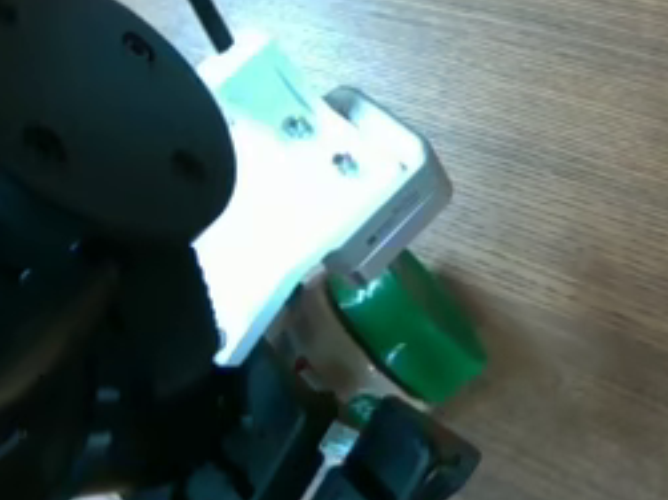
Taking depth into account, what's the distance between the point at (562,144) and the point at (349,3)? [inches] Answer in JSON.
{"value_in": 5.0}
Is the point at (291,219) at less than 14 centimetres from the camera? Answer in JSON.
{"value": false}
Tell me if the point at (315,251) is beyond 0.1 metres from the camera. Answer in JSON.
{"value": true}
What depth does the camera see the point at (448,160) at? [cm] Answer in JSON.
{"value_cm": 36.8}
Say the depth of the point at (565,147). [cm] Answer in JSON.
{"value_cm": 34.6}
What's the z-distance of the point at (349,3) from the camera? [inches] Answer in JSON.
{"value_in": 15.9}
